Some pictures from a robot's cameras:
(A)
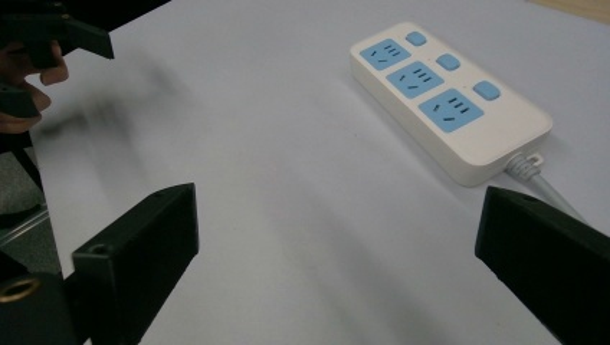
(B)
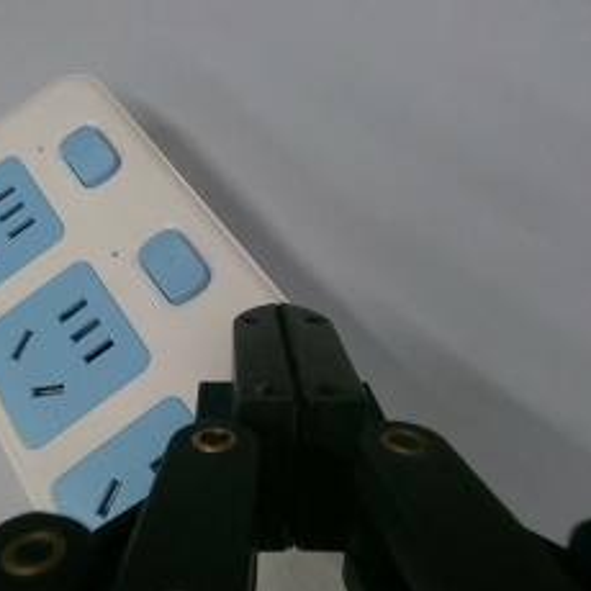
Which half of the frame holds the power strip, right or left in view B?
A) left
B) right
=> A
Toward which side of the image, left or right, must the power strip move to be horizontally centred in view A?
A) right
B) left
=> B
